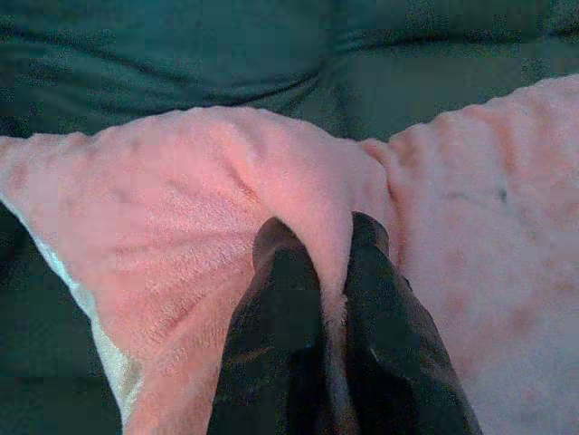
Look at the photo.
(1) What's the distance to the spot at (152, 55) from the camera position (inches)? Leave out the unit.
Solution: 18.1
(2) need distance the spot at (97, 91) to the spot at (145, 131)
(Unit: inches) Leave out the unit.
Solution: 14.9
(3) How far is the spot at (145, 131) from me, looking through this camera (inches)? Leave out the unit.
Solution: 5.7
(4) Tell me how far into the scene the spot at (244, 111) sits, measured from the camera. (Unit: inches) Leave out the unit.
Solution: 5.3
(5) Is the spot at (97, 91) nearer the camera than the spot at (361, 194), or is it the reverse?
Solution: spot at (361, 194)
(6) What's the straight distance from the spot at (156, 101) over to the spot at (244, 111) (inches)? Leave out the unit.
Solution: 15.6
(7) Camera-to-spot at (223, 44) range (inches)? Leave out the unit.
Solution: 19.5
